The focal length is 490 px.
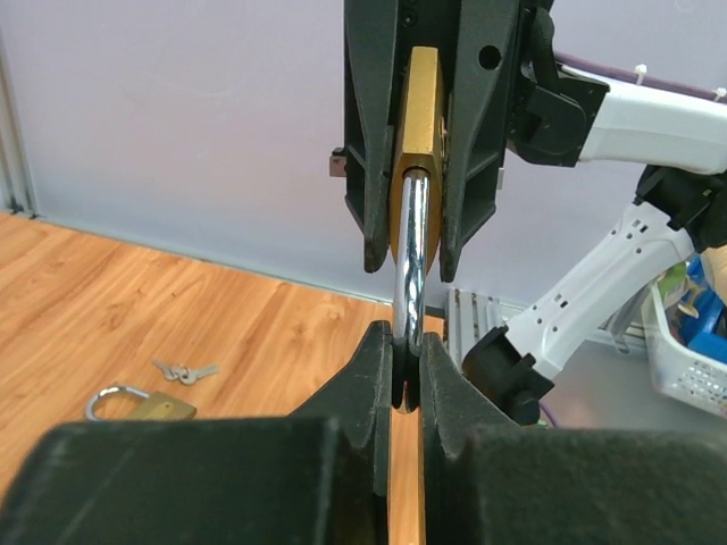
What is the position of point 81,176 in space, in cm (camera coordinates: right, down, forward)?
(-44.8, -15.4, 82.6)

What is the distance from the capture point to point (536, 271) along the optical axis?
80.2 cm

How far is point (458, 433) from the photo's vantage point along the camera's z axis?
0.234ft

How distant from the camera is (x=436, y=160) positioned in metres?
0.140

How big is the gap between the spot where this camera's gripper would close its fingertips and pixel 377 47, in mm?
101

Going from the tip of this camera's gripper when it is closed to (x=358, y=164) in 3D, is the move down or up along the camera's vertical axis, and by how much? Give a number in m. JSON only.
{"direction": "up", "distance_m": 0.065}

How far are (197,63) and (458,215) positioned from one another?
66.7 cm

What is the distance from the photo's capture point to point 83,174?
2.697ft

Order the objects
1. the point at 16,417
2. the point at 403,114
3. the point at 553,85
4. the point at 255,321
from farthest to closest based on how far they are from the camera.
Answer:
the point at 255,321 > the point at 16,417 > the point at 553,85 > the point at 403,114

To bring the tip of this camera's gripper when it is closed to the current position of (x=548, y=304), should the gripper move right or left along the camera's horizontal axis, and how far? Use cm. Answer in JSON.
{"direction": "right", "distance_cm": 17.4}

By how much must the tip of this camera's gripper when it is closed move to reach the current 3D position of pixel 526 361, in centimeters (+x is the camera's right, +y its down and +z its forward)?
(14.8, 6.8, 32.3)

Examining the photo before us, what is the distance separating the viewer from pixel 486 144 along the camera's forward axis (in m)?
0.193

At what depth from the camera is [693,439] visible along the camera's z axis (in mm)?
32

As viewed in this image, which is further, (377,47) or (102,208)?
(102,208)

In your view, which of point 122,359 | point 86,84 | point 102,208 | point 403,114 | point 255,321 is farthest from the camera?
point 102,208

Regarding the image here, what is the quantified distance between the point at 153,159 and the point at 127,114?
7.2cm

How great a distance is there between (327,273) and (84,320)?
0.365 metres

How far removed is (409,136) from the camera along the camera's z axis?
13.7 cm

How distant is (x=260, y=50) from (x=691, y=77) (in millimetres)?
572

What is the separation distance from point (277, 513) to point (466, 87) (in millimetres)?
158

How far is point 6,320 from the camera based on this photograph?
615 mm

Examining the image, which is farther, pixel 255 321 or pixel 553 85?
pixel 255 321

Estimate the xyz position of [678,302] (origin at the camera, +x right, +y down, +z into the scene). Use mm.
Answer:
(488, 46, 712)

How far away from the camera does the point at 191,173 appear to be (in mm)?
795

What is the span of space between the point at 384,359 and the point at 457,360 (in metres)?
0.606

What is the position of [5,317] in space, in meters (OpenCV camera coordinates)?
(-0.423, 0.053, 0.619)
